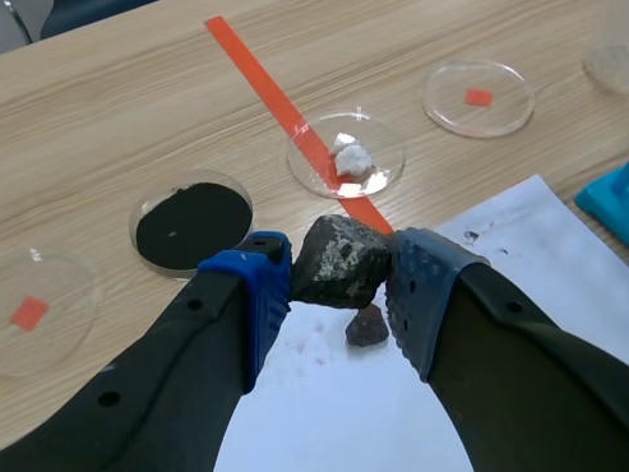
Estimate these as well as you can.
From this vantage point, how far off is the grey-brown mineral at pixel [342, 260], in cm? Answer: 14.4 cm.
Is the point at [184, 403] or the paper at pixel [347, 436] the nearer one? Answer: The point at [184, 403].
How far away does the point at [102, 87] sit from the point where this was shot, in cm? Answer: 45.2 cm.
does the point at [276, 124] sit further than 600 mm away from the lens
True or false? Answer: False.
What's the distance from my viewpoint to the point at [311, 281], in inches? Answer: 5.7 in.
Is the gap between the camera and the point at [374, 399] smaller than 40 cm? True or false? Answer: True.
